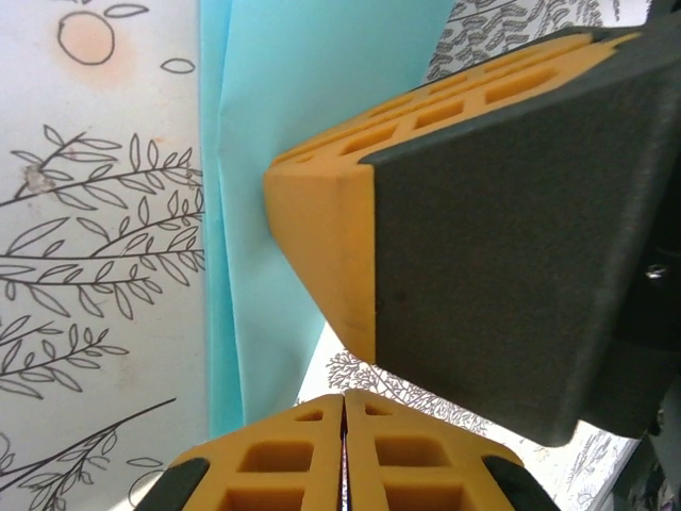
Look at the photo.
Between the spot at pixel (421, 301) and the spot at pixel (301, 306), the nearer to the camera turns out to be the spot at pixel (421, 301).
The nearer to the camera, of the spot at pixel (85, 54) and the spot at pixel (540, 33), is the spot at pixel (85, 54).
The difference in camera distance, the spot at pixel (553, 464) minus the spot at pixel (61, 357), is 15 centimetres.
